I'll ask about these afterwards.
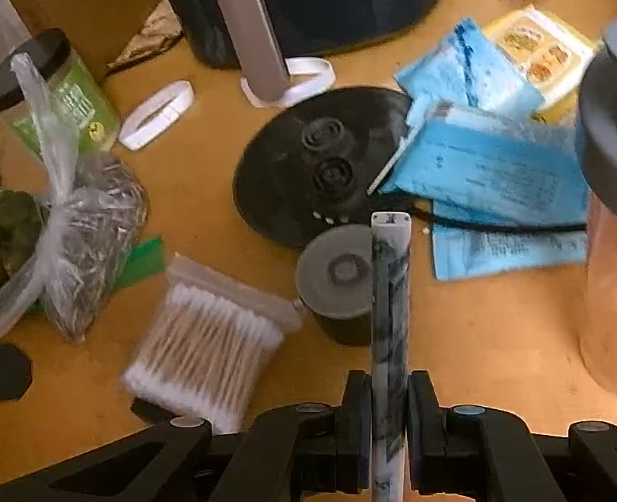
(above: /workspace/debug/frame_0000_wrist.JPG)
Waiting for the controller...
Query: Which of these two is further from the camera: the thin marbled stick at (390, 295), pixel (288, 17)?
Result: pixel (288, 17)
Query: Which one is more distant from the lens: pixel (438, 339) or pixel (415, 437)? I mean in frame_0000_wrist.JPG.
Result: pixel (438, 339)
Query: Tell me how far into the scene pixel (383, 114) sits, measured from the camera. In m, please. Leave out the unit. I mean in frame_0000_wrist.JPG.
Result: 0.382
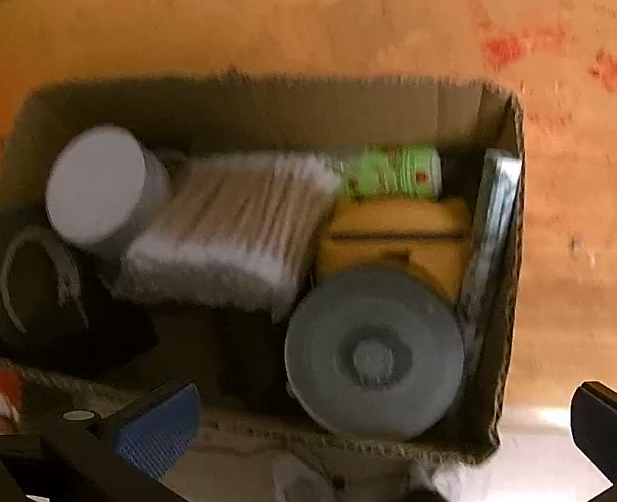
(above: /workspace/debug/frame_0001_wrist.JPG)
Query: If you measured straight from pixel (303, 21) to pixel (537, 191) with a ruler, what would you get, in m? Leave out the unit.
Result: 0.157
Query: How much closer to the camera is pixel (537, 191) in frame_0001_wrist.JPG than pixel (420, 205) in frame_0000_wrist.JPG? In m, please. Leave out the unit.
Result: 0.096
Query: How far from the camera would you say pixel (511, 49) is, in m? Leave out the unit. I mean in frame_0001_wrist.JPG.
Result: 0.270
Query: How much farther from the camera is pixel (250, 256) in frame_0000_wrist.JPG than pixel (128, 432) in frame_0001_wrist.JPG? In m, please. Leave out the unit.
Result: 0.267
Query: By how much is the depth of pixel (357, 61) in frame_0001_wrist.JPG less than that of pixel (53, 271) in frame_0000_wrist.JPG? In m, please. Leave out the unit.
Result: 0.064
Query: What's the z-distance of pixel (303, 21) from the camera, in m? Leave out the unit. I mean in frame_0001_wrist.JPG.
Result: 0.296
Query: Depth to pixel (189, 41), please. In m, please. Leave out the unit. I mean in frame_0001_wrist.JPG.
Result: 0.307
